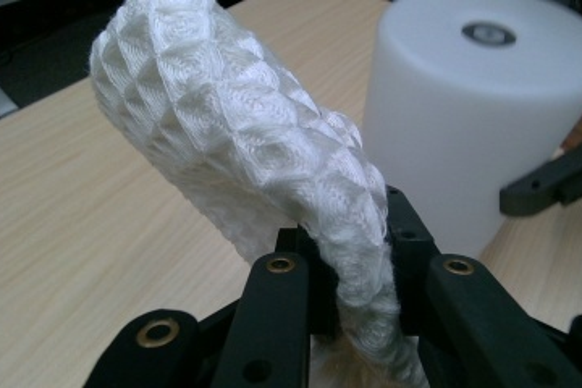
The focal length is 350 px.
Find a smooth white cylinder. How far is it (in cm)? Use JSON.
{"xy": [492, 68], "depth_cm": 11.4}
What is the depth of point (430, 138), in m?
0.132
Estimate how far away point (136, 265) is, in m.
0.248
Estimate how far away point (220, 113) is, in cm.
7.3
